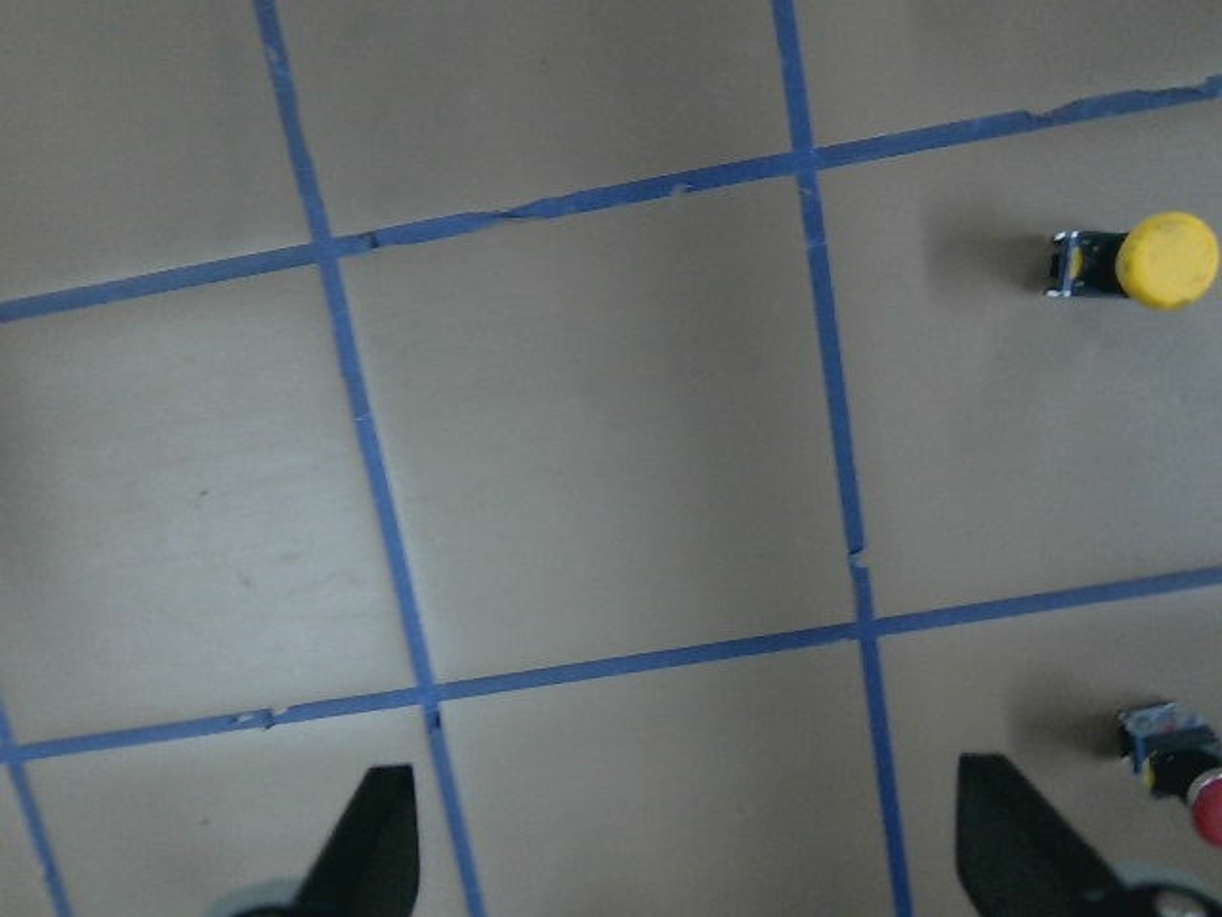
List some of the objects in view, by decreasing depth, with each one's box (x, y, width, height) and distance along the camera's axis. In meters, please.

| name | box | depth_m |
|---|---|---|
| red-topped black object | [1119, 701, 103, 145] | 0.444 |
| yellow-topped black object | [1046, 212, 174, 99] | 0.350 |

